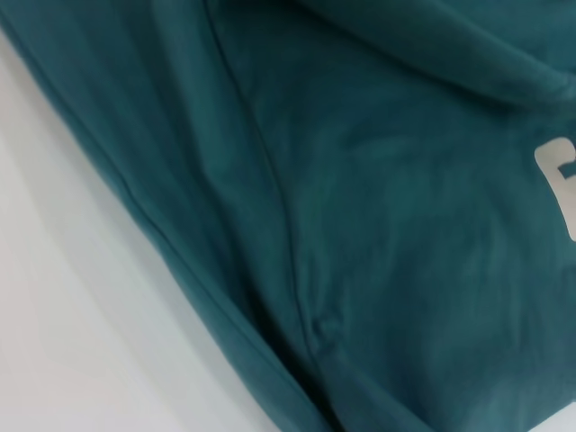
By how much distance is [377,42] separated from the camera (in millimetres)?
240

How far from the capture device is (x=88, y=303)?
184 mm

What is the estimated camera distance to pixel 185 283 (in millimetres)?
196

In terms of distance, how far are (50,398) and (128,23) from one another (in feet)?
0.441

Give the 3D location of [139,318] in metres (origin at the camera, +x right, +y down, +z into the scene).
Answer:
(-0.049, 0.034, 0.189)

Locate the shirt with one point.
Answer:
(360,225)

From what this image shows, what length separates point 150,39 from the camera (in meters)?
0.207

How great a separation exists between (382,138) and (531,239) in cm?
8.2

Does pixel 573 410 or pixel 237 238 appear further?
pixel 573 410

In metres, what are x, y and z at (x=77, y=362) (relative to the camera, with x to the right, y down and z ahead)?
(-0.066, 0.047, 0.180)

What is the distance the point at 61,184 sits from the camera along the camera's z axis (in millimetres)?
187

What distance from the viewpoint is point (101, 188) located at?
0.628 feet

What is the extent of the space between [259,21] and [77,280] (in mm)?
124

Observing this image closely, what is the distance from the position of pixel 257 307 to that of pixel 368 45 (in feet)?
0.406

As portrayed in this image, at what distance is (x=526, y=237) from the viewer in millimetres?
249

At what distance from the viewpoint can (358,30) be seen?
0.773 ft

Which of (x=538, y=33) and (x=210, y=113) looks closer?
(x=210, y=113)
